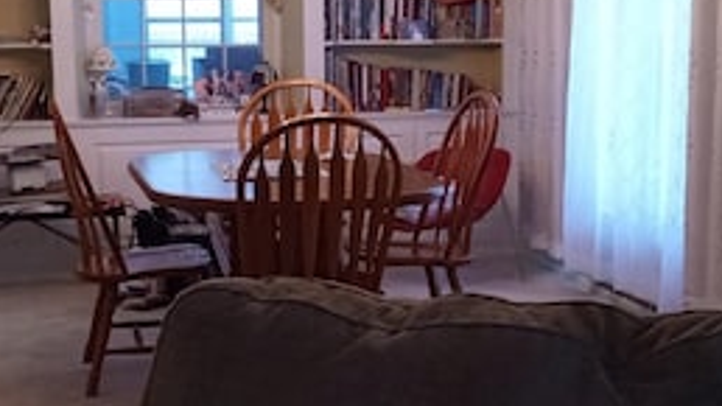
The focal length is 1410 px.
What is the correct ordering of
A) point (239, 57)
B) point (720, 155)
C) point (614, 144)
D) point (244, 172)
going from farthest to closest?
point (239, 57), point (614, 144), point (720, 155), point (244, 172)

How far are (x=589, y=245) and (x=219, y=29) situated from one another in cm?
219

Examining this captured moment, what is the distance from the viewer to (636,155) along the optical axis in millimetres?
5593

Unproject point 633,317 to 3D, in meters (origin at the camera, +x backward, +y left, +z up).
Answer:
(-2.16, -0.42, -0.18)

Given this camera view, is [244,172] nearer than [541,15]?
Yes

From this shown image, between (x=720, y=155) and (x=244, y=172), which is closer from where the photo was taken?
(x=244, y=172)

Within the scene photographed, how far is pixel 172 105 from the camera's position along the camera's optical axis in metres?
6.67

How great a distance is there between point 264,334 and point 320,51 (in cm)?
466

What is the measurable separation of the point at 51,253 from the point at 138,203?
467mm

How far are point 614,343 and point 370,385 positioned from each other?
37 cm

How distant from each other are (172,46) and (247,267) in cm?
304

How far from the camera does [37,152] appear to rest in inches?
248

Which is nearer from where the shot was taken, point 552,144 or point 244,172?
point 244,172

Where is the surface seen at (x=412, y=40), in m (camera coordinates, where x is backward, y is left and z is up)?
(-6.97, -0.26, 0.80)

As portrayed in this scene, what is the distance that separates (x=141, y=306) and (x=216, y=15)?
1.88 metres

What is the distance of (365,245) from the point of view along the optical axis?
4.30 meters

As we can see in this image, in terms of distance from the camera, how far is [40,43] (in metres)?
6.56

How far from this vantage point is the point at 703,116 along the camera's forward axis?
4.96 meters

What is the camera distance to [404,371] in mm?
2126

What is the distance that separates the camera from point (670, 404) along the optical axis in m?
2.00

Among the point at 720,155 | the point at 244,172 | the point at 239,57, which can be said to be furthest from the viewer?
the point at 239,57

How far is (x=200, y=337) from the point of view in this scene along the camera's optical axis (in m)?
2.26

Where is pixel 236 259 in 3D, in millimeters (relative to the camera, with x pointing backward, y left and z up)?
(-4203, 369, -166)
